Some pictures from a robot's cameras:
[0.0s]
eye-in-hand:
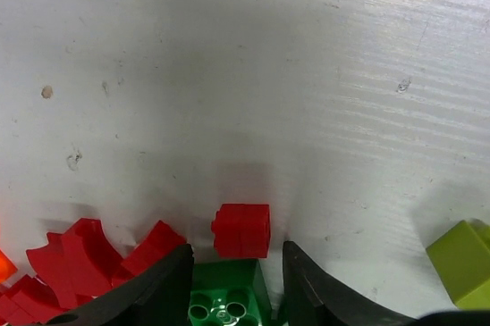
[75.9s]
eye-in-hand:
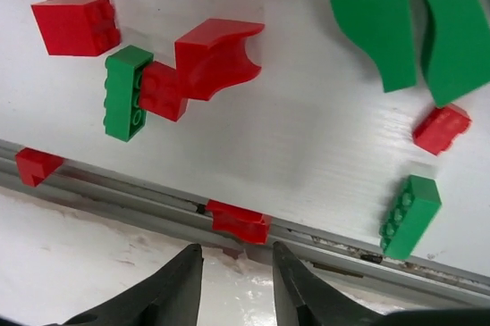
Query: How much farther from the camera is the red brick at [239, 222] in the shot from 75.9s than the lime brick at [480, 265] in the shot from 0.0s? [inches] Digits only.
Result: 2.4
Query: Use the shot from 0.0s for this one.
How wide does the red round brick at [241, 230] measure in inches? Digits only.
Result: 0.9
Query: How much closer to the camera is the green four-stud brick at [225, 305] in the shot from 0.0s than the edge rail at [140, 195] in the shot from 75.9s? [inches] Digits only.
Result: 2.3
